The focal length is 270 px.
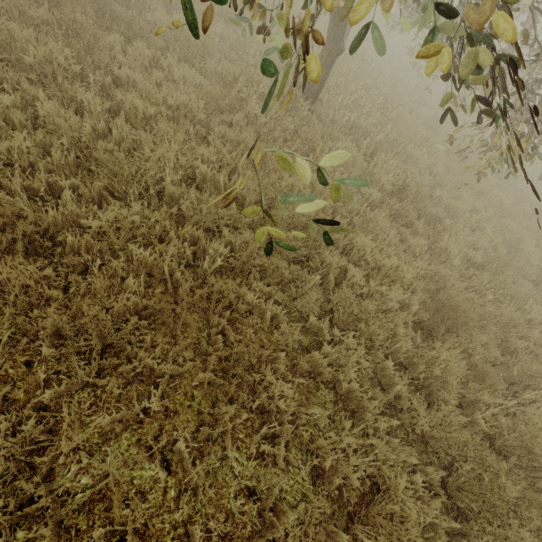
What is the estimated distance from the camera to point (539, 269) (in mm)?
6879

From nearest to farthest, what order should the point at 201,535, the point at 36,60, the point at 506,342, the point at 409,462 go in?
the point at 201,535 < the point at 409,462 < the point at 36,60 < the point at 506,342

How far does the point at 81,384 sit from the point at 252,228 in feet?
9.36

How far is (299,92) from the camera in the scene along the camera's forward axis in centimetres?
607

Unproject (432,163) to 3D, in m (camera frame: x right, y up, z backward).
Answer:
(4.35, 2.91, -7.30)

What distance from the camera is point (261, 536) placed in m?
2.22

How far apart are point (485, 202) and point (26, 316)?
33.9 ft

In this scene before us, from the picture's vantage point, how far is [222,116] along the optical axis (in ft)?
16.5

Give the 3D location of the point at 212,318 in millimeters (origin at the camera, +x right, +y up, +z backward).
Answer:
(-679, -560, -3172)

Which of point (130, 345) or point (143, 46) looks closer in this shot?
point (130, 345)

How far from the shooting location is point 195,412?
102 inches

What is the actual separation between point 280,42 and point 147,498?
15.2ft

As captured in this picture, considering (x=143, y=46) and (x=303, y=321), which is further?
(x=143, y=46)

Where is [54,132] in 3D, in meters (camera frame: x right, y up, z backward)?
(-2.96, 1.89, -3.71)

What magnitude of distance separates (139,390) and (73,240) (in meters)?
1.67

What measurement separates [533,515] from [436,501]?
1524 millimetres

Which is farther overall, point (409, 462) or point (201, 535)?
point (409, 462)

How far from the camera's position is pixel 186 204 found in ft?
11.8

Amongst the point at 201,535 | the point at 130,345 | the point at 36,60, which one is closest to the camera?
the point at 201,535

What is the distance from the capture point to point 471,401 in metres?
3.71

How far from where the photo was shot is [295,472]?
2615 millimetres

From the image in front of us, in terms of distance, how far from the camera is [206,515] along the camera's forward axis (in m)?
2.22

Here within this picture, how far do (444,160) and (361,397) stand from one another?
320 inches
